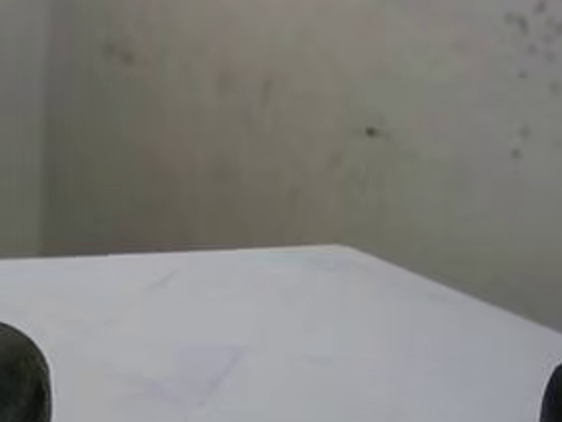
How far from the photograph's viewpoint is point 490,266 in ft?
3.022

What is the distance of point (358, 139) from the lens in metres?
1.051

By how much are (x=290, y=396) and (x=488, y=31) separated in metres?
0.561

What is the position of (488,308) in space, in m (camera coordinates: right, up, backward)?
(0.205, -0.098, -0.807)

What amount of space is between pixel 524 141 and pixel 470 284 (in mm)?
168

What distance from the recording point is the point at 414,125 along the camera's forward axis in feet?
3.241

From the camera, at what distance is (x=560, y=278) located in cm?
87.5

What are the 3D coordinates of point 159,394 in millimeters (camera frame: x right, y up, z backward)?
(-74, -113, -488)

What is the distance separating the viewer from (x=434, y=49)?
96.7 cm

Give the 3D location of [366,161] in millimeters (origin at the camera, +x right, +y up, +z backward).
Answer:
(107, 59, -1043)

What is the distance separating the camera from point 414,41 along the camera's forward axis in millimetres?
986

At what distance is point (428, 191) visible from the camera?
975mm

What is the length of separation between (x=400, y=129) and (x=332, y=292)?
286mm

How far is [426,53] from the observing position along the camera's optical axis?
973mm

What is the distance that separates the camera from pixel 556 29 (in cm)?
88.3
